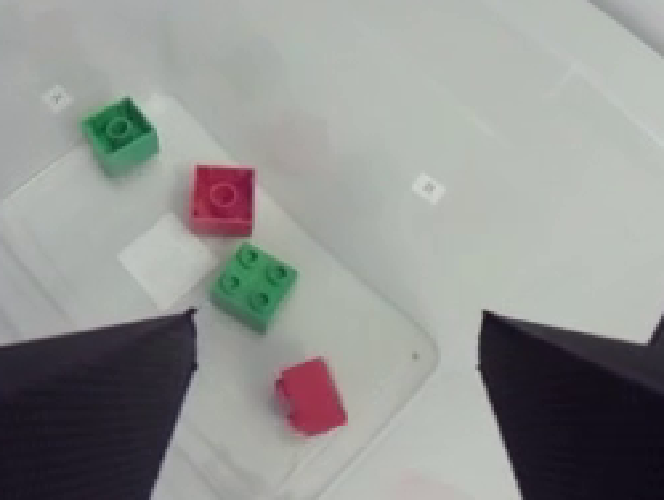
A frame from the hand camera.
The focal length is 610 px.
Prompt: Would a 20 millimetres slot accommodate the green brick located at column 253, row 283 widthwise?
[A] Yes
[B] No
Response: [B] No

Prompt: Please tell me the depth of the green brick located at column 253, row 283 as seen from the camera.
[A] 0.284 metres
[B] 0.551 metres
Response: [A] 0.284 metres

